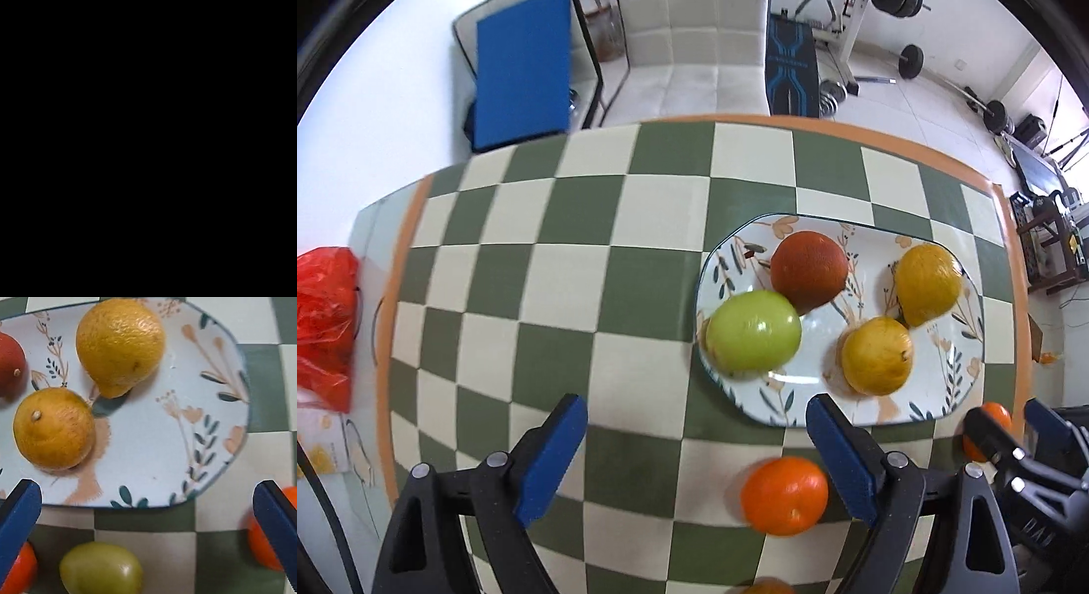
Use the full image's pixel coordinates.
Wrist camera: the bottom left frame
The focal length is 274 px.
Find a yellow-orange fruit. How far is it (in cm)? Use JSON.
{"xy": [54, 427], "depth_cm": 16.1}
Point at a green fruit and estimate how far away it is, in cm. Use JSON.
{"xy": [101, 576], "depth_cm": 15.3}
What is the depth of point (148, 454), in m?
0.201
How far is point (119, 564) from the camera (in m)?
0.160
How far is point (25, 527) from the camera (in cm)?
9.2
